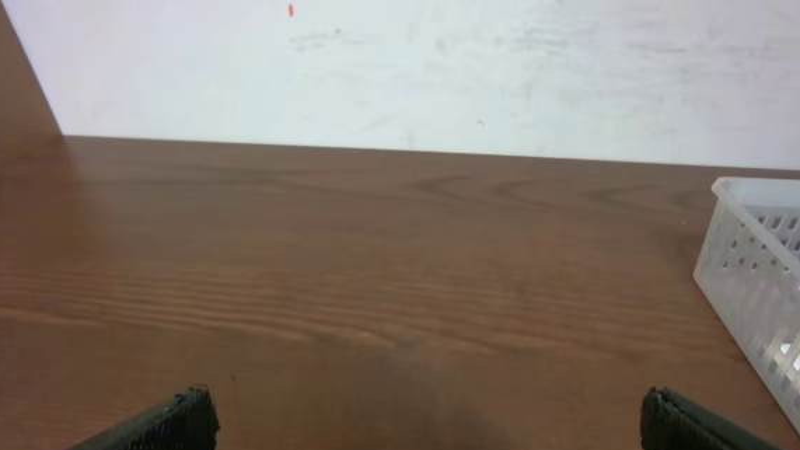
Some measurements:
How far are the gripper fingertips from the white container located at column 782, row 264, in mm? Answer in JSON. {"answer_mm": 291}
